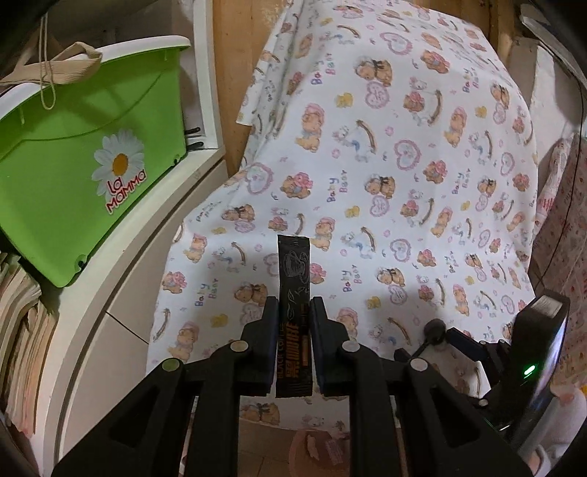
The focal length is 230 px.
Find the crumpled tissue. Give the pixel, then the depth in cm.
not in this picture

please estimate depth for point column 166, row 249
around 35.9 cm

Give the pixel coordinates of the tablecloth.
column 422, row 176

